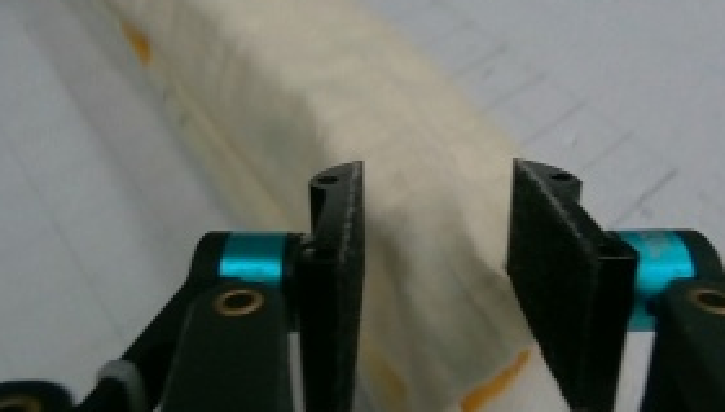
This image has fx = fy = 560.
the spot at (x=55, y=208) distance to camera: 163mm
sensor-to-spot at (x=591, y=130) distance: 193mm
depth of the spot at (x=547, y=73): 210mm
